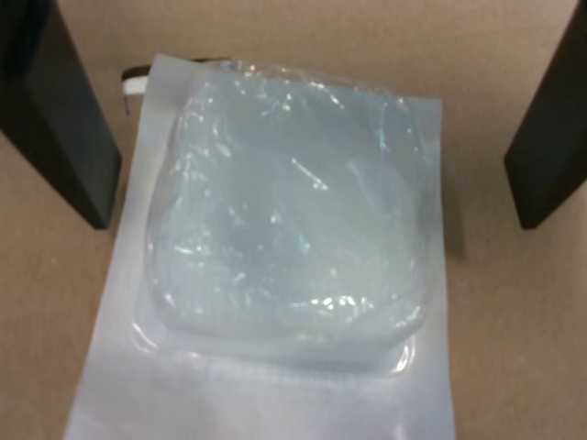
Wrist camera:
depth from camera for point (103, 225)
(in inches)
4.4 in
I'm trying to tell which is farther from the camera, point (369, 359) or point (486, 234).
point (486, 234)
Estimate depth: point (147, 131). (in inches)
5.0 in
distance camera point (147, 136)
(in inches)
5.0 in
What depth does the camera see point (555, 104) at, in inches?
4.0 in
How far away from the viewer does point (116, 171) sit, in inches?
4.6 in
